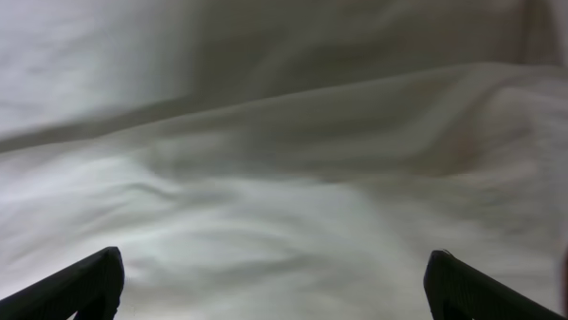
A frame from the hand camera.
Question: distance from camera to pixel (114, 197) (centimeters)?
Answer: about 13.5 cm

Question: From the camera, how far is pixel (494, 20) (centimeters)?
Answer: about 12.0 cm

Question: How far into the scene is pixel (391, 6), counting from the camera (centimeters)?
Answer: about 11.9 cm

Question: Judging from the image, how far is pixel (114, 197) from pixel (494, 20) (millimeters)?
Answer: about 173 mm

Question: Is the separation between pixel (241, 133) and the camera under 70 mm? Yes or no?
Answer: no

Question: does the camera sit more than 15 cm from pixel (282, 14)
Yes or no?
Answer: no

